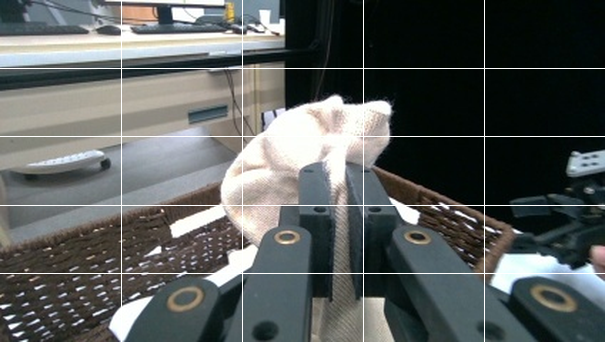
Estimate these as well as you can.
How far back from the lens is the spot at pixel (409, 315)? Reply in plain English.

It's about 0.07 m away.

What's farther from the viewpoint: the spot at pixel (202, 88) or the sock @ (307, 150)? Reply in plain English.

Looks like the spot at pixel (202, 88).

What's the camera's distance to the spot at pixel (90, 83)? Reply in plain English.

About 1.22 m.

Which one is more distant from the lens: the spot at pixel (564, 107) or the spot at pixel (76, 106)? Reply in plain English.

The spot at pixel (76, 106), by depth.

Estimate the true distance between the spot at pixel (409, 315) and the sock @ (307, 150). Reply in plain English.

approx 0.08 m

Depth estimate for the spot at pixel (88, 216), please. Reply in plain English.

About 1.40 m.

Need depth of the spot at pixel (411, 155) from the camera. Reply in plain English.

It's 1.47 m away.

